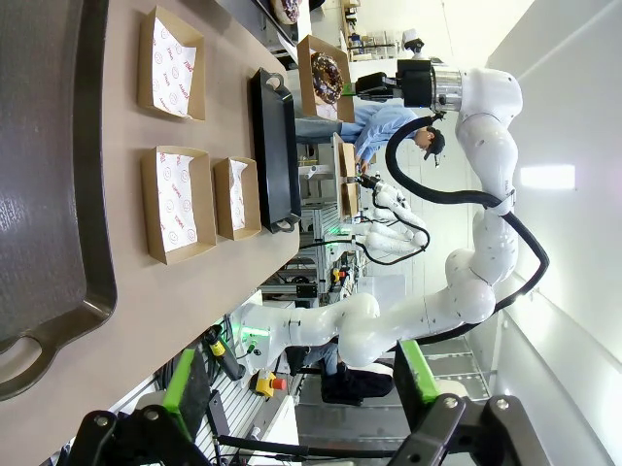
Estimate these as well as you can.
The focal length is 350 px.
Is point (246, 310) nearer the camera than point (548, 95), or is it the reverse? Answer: Point (246, 310).
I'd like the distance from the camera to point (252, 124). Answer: 75.3 cm.
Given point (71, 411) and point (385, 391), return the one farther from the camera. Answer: Point (385, 391).
